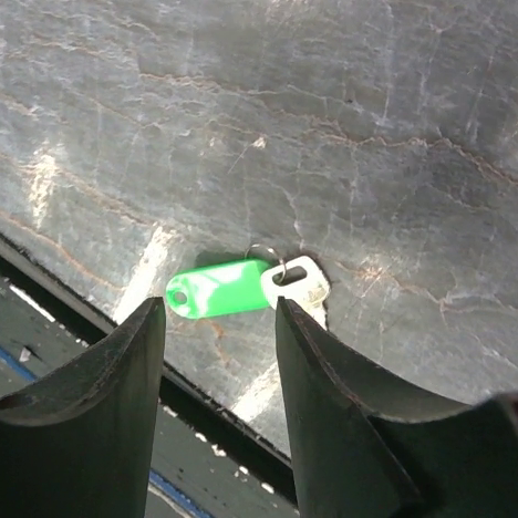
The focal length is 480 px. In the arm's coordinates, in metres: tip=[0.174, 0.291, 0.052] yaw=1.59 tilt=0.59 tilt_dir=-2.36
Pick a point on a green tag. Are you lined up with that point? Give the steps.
Green tag: pixel (209, 291)
Going straight down, the gripper lands at: (267, 253)
Offset right in the picture ≈ -0.020 m
Offset up in the picture ≈ -0.017 m
Picture right, in the arm's axes = (cos(yaw), sin(yaw)) = (cos(1.59), sin(1.59)) = (-0.019, 1.000)
Picture up, in the arm's axes = (-sin(yaw), cos(yaw)) = (-1.000, -0.019)
Move = offset right * picture right + offset up * picture up = -0.020 * (-0.019, 1.000) + (-0.017) * (-1.000, -0.019) = (0.017, -0.020) m
Goal = tip + move = (0.174, 0.291) + (0.017, -0.020) = (0.191, 0.271) m
Length of the move = sqrt(0.017^2 + (-0.020)^2) = 0.026 m
Lined up (within 0.02 m)? 0.026 >= 0.02, so no
